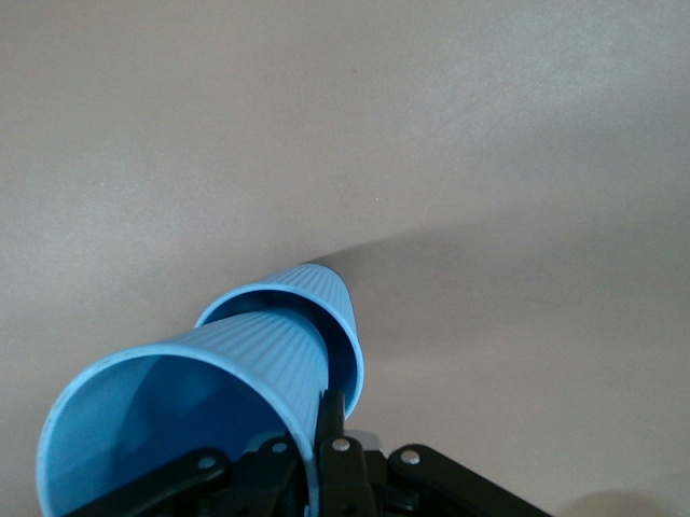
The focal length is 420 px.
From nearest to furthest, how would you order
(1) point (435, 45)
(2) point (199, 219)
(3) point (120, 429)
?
(3) point (120, 429)
(1) point (435, 45)
(2) point (199, 219)

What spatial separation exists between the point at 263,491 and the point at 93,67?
0.974ft

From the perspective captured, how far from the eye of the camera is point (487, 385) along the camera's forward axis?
0.303 meters

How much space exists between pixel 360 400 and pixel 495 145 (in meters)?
0.205

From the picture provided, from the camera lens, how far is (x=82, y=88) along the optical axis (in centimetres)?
27.7

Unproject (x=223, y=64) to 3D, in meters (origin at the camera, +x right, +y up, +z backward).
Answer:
(-0.080, 0.127, -0.268)

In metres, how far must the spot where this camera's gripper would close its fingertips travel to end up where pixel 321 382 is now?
0.011

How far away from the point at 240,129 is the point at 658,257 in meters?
0.289

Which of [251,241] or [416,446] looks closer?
[416,446]

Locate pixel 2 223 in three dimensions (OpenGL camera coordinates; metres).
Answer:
(-0.253, 0.027, -0.303)

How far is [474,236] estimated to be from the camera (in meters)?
0.280

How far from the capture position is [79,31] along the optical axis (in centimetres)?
26.9

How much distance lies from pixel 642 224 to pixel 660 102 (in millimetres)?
75

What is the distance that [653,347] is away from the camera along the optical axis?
0.286 meters

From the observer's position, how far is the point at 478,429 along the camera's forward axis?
1.021ft

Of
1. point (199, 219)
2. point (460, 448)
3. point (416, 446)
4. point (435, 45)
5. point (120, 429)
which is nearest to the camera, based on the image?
point (416, 446)

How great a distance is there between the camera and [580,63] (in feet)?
0.826

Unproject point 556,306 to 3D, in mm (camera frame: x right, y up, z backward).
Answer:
(144, -32, -286)

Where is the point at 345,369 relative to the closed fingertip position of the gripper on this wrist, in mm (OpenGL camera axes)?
(9, -6, -87)

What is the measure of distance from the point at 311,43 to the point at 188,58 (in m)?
0.081

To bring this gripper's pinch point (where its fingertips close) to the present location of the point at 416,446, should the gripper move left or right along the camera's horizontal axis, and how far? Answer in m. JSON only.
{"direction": "right", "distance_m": 0.030}

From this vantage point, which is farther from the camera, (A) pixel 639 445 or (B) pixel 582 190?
(A) pixel 639 445

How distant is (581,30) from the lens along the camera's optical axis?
0.248 metres

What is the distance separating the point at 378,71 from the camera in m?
0.262

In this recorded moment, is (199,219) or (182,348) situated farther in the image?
(199,219)

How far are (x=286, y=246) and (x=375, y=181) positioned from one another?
0.076 meters

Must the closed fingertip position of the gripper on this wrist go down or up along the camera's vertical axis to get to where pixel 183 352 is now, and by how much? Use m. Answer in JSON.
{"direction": "up", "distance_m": 0.034}
